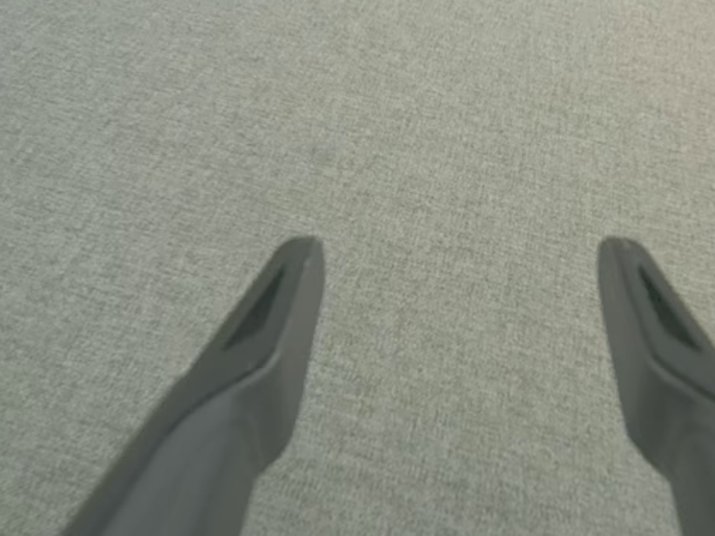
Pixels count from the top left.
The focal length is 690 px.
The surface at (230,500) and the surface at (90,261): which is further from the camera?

the surface at (90,261)

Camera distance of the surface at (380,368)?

7 inches

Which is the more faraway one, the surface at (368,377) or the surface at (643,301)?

the surface at (368,377)

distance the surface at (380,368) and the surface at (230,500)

4 inches

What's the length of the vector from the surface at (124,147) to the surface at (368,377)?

4 inches

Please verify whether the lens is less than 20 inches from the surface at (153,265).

yep

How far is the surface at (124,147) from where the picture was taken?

8 inches

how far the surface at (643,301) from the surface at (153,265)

5 inches

